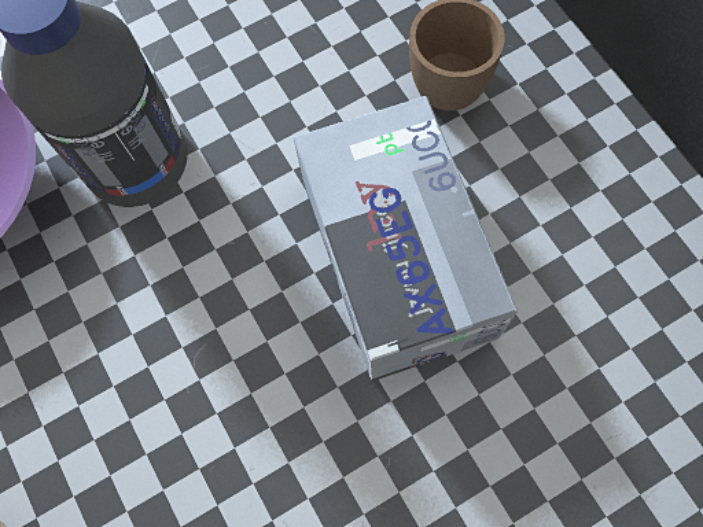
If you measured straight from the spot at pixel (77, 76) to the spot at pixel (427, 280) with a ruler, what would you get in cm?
16.2
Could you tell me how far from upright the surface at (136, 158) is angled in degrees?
0
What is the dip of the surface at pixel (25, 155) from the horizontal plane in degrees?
47
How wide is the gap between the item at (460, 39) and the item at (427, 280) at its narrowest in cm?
1.9
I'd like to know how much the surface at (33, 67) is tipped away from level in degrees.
59
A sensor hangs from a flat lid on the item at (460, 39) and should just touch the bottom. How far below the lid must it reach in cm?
3.7
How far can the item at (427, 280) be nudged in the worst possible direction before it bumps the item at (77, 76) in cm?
6.3
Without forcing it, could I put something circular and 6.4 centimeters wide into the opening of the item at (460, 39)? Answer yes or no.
no
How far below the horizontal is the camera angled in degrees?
71
